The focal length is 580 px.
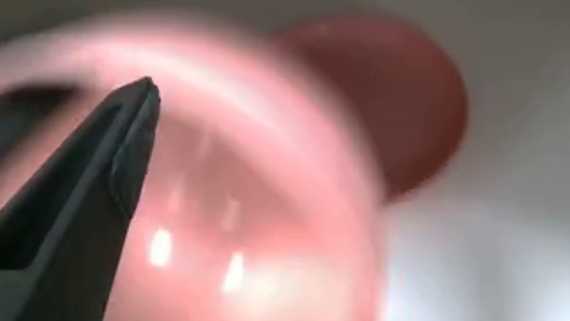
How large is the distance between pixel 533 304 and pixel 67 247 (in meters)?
0.26

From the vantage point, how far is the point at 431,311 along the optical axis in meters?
0.30

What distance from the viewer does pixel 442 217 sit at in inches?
12.62

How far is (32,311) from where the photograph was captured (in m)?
0.08

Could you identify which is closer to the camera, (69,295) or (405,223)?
(69,295)

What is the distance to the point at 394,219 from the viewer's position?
0.33m

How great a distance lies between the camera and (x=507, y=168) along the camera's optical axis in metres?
0.33

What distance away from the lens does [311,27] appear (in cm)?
39.5

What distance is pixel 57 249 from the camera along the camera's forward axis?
0.274ft

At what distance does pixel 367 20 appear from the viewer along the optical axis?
0.39 meters

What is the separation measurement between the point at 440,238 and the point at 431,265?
0.052ft

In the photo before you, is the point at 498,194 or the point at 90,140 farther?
the point at 498,194

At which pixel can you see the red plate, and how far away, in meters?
(406, 96), 0.355 meters

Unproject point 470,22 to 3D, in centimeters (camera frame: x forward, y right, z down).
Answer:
(39.0, 13.1, -9.7)

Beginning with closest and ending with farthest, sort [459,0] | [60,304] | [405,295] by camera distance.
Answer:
[60,304] → [405,295] → [459,0]

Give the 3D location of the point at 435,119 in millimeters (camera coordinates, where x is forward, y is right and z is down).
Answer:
(338, 90, -25)

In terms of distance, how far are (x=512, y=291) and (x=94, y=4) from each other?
375mm

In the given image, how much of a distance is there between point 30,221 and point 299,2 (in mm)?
366

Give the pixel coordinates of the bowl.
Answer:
[219,233]
